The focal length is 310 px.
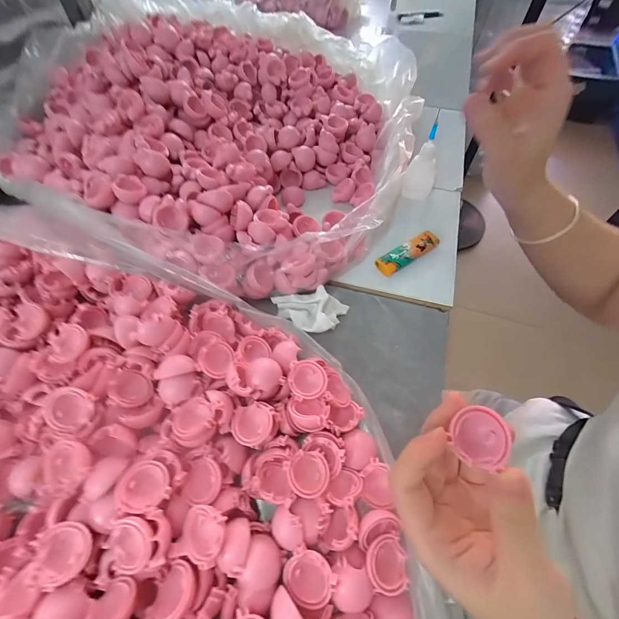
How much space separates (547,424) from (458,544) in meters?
0.291

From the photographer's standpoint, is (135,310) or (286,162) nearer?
(135,310)

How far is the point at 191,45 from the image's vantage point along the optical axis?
423mm

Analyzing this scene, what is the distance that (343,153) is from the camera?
41.2 centimetres

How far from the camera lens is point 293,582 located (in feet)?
0.628

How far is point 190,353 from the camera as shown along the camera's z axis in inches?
9.77

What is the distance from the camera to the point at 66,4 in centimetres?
44.5

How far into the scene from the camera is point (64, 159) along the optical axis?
338mm

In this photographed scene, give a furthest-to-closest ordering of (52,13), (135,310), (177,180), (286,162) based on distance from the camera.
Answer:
(52,13) > (286,162) > (177,180) > (135,310)

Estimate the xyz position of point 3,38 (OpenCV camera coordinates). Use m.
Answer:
(-0.393, -0.348, 0.400)

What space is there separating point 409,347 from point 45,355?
11.96 inches

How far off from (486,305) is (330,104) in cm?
107.8

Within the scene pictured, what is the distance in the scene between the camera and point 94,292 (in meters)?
0.295

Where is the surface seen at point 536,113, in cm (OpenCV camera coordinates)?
(17.3, -14.9, 23.8)

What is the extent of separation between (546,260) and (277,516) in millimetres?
383

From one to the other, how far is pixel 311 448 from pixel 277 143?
354 mm

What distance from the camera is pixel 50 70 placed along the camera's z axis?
1.339ft

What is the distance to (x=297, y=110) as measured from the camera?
417 millimetres

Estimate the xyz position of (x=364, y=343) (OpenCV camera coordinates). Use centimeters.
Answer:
(5.3, 3.2, 29.8)

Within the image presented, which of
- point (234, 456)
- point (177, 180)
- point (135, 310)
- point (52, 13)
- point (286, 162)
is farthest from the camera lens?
point (52, 13)

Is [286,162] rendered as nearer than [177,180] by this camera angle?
No

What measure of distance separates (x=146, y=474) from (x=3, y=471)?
117mm

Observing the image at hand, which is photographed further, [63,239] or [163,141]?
[163,141]
